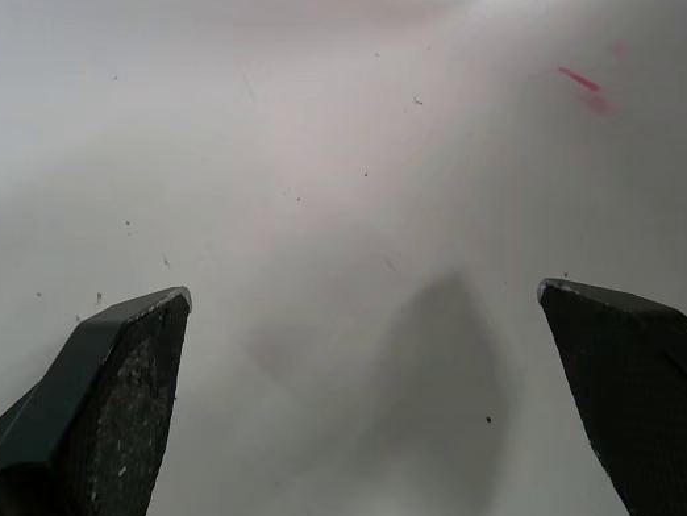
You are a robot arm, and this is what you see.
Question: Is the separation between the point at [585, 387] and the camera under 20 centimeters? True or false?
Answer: True.

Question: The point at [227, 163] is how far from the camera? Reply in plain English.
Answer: The point at [227, 163] has a depth from the camera of 13.9 centimeters.

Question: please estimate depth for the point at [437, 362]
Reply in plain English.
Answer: The camera sees the point at [437, 362] at a depth of 11.6 centimeters.

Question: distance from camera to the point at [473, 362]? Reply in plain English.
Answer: The camera depth at the point at [473, 362] is 11.6 centimeters.

